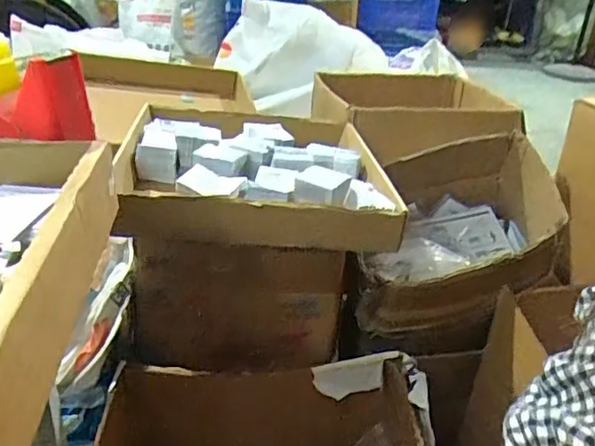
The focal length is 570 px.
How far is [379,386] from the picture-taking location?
86.7cm

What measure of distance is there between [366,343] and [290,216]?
0.412m

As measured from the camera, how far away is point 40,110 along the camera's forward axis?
15.96 inches

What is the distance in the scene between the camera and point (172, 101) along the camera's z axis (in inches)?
48.86

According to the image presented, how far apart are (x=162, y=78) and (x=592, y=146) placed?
0.858 meters

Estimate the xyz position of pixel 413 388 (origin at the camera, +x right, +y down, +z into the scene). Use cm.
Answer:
(16.6, 23.8, 81.4)

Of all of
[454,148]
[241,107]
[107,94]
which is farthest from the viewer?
[241,107]

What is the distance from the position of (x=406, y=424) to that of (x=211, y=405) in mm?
303

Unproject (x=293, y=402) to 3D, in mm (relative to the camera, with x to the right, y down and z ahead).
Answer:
(-7, 268, 844)

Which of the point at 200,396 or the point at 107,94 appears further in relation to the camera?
the point at 107,94

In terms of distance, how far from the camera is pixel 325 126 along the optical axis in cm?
100.6

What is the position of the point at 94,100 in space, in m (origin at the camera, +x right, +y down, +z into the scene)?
(-0.431, -0.260, 1.204)

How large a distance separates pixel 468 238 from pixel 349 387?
13.77 inches

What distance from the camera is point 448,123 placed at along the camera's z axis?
4.056 ft

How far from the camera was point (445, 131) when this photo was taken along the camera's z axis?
1241mm

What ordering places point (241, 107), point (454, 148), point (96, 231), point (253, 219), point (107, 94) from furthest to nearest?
point (241, 107), point (107, 94), point (454, 148), point (253, 219), point (96, 231)

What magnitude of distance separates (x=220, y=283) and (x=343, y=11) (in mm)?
2255

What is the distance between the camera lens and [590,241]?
983 millimetres

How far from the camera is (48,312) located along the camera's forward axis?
10.64 inches

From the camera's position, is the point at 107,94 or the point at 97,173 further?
the point at 107,94

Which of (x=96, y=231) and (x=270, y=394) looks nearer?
(x=96, y=231)

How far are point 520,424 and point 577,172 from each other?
813 mm

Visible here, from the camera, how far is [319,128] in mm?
1010
